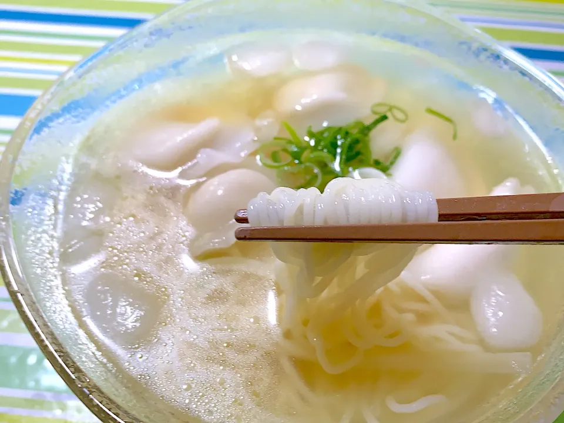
1. Length of the chopped green onion at (327, 151) (longest side)? Measure in centimetres.
5.3 centimeters
